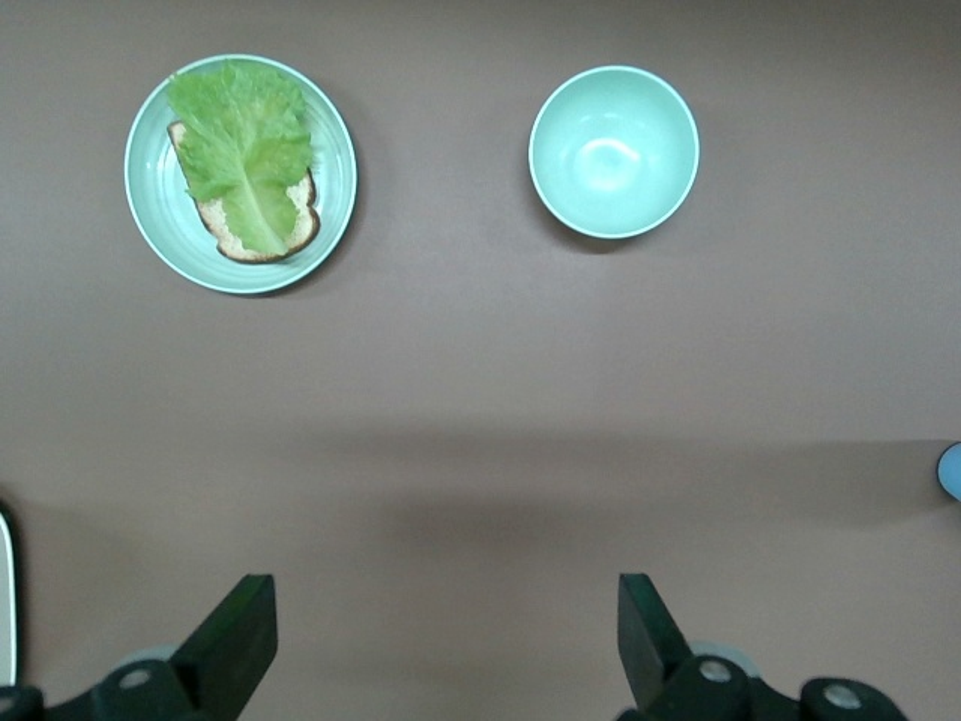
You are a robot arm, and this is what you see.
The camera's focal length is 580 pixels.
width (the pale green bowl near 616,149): 13.5 centimetres
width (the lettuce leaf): 11.2 centimetres
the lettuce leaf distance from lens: 47.9 centimetres
